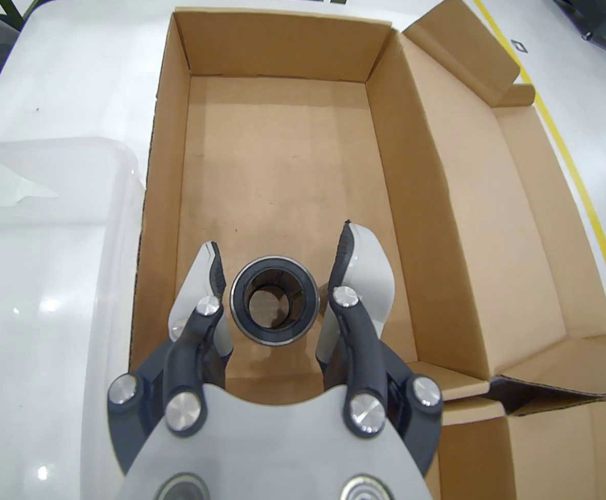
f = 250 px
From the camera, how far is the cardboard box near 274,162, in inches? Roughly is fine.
10 inches.
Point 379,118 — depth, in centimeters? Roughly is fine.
27 centimeters.
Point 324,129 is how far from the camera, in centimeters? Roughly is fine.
26 centimeters.
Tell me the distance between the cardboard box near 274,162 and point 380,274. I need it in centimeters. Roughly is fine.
18 centimeters.
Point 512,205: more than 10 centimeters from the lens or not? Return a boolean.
True
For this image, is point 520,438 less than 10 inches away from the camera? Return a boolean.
True
